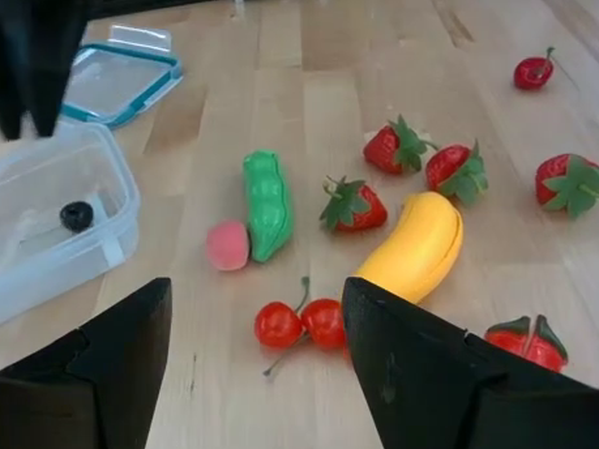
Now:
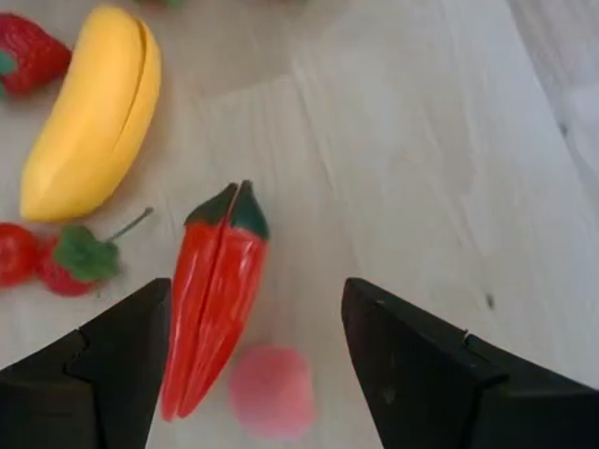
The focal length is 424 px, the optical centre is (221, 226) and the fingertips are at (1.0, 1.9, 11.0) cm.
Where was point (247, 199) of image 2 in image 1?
[545, 327]
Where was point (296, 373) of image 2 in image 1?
out of view
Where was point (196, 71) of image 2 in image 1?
[481, 247]
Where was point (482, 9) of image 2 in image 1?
out of view
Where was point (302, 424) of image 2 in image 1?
out of view
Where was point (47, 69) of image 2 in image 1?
[376, 220]
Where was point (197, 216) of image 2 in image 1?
[499, 329]
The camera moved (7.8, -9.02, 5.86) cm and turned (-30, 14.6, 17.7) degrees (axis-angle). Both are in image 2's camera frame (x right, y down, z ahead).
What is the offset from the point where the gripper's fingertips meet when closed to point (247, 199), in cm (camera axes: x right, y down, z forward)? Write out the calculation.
Same point in image 1: (545, 327)
Lens distortion: small
Without the rotation = (545, 327) rotated by (30, -14.6, -17.7) degrees = (395, 22)
Disparity in y = 22 − 199 = -177 px
Pixels from centre = 22 − 226 = -204 px
Depth = (focal length × move down − pixels from centre × move ahead) ÷ disparity = (424 × (-9.02) − (-204) × 5.86) ÷ (-177) = (-3824.48 − (-1195.44)) ÷ (-177) = -2629.04 ÷ (-177) = 14.9 cm
Right of the camera = (x − centre x) × depth ÷ focal length = (247 − 221) × 14.9 ÷ 424 = 0.9 cm
Down from the camera = (y − centre y) × depth ÷ focal length = (199 − 226) × 14.9 ÷ 424 = -0.9 cm
Offset = (right, down, depth) − fingertips = (0.9, -0.9, 14.9) − (1.0, 1.9, 11.0) = (-0.1, -2.8, 3.9) cm
Between the fingers? no
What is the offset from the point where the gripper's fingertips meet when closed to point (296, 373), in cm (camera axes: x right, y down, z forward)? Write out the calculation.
Same point in image 1: out of view, so can't triangulate
Depth ≈ 14.9 cm
Right of the camera = (x − centre x) × depth ÷ focal length = (296 − 221) × 14.9 ÷ 424 = 2.6 cm
Down from the camera = (y − centre y) × depth ÷ focal length = (373 − 226) × 14.9 ÷ 424 = 5.2 cm
Offset = (right, down, depth) − fingertips = (2.6, 5.2, 14.9) − (1.0, 1.9, 11.0) = (1.6, 3.3, 3.9) cm
Between the fingers? no
